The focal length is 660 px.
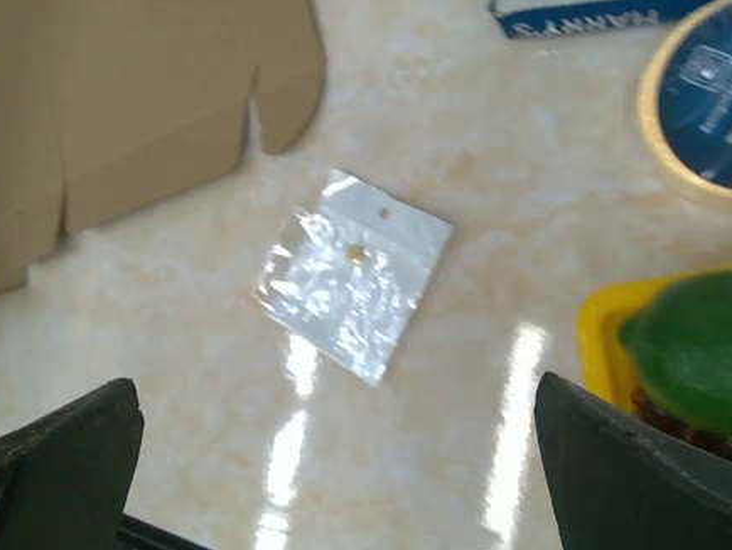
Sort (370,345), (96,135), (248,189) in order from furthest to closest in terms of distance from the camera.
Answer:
(96,135) → (248,189) → (370,345)

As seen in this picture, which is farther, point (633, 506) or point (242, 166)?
point (242, 166)

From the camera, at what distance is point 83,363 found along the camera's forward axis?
0.507m

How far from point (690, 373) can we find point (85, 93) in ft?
1.611

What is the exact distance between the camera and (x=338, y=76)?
442mm

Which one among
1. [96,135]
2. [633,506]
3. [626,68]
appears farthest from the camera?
[96,135]

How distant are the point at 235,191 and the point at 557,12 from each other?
236mm

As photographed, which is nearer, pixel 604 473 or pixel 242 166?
pixel 604 473

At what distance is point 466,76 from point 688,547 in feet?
1.176

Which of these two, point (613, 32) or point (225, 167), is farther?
point (225, 167)

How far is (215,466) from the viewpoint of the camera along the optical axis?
0.447 m

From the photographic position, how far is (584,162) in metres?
0.371

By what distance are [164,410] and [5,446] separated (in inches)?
15.36

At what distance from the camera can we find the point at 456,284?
39.3 cm

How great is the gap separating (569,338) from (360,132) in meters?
0.184

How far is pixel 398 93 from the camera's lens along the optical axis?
16.65 inches

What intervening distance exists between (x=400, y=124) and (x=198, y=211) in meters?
0.161

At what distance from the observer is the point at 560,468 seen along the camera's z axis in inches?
5.23

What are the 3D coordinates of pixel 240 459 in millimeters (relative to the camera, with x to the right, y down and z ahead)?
(-85, 125, 440)

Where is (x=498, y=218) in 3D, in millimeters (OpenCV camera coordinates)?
(77, -33, 387)

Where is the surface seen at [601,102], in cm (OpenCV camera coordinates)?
(13.1, -9.6, 37.2)

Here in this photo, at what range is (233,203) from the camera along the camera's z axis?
1.526 feet

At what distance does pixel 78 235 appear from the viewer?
20.61 inches
